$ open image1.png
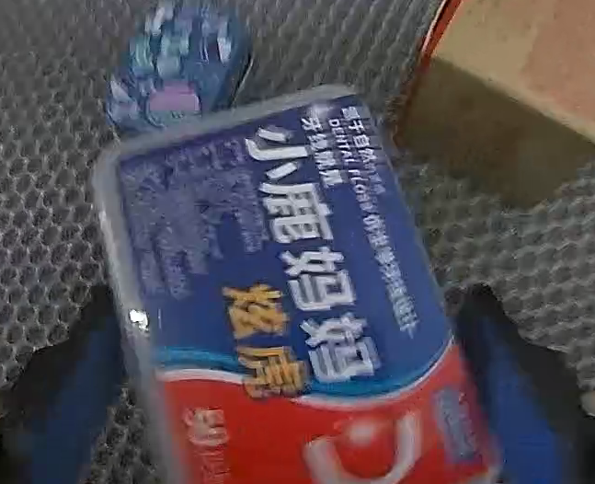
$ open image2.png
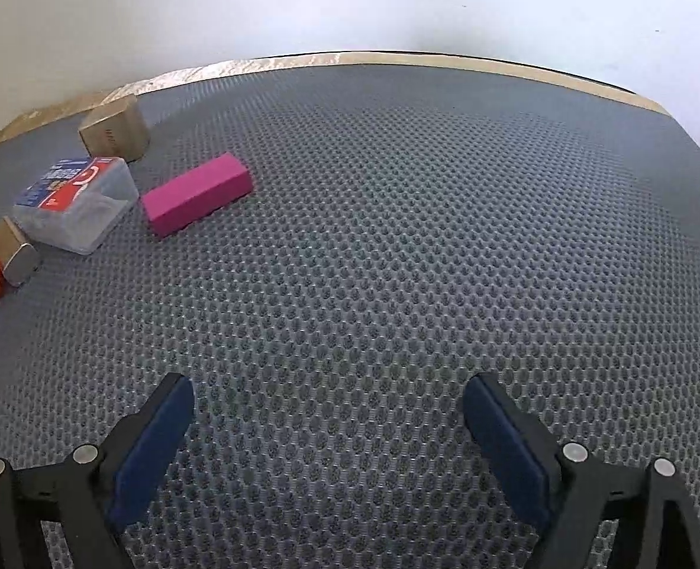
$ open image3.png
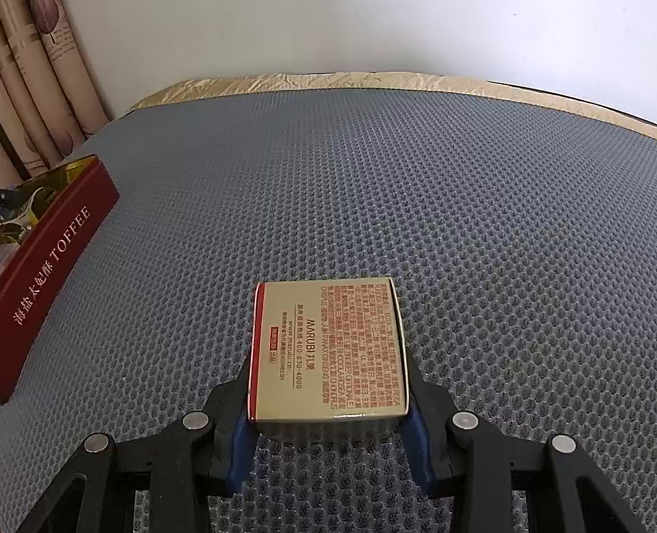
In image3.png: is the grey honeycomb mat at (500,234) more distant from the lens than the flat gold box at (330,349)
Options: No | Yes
Yes
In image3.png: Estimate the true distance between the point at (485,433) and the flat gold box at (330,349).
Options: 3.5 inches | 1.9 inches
1.9 inches
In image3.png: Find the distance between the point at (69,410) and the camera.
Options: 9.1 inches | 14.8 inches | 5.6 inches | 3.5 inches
5.6 inches
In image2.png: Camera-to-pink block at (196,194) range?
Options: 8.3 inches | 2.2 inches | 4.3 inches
8.3 inches
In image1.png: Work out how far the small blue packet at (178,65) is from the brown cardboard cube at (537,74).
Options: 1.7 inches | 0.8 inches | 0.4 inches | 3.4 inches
3.4 inches
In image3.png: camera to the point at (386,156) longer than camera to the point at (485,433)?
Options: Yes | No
Yes
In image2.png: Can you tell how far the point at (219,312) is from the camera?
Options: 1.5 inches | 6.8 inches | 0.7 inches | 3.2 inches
6.8 inches
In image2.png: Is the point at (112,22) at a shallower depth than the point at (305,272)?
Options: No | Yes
No
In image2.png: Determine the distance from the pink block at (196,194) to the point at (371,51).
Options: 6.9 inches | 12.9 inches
12.9 inches
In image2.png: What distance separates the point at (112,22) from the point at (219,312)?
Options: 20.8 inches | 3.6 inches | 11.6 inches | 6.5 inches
20.8 inches
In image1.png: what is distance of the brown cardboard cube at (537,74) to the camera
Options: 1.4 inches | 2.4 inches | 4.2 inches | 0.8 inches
4.2 inches
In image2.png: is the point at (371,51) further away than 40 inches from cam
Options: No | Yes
No
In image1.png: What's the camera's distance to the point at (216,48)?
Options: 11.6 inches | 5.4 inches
5.4 inches
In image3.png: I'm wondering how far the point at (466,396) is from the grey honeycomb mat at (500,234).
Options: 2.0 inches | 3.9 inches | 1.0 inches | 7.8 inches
3.9 inches
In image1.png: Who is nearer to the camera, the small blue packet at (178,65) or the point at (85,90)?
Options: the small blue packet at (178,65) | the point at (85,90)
the small blue packet at (178,65)
